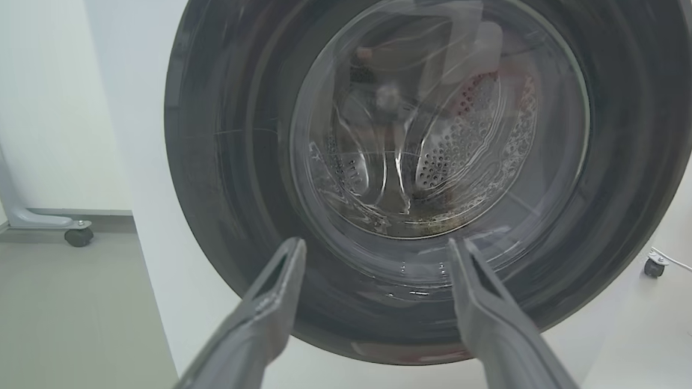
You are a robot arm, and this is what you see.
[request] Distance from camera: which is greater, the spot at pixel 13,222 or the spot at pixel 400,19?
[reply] The spot at pixel 13,222
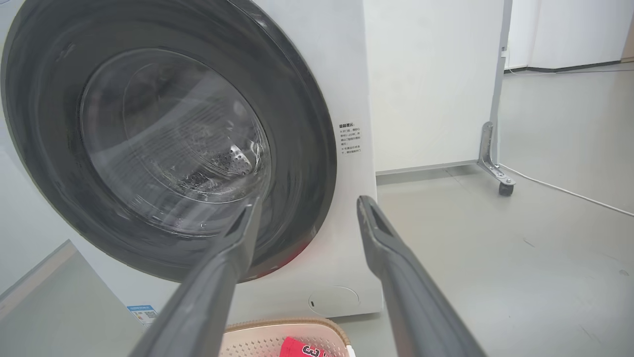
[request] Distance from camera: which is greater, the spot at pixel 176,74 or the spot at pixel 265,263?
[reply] The spot at pixel 265,263
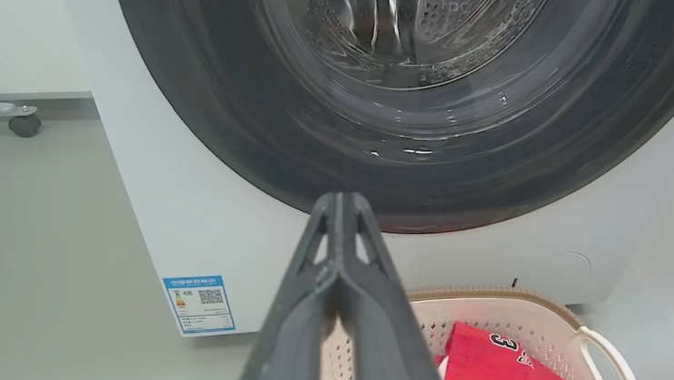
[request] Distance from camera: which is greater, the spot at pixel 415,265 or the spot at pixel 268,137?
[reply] The spot at pixel 415,265
